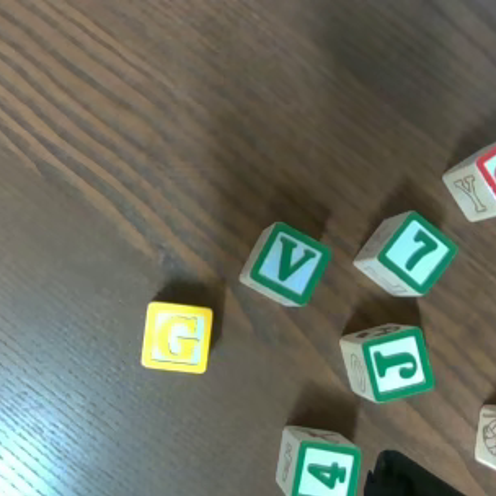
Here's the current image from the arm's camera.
Operator: If the yellow block seen at (177, 341) were pushed toward the left edge of the photo, would it get horizontally farther from the green-lettered block seen at (289, 260)? Answer in JSON.
Robot: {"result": "yes"}
Operator: Would a rightward swipe starting at the yellow block seen at (177, 341), as seen by the camera, head toward the green-lettered cube seen at (318, 465)? Answer in JSON.
Robot: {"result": "yes"}
Operator: After a quarter turn clockwise of the image, which of the yellow block seen at (177, 341) or the green-lettered cube seen at (318, 465) lies closer to the right edge? Answer in JSON.
Robot: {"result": "the yellow block"}
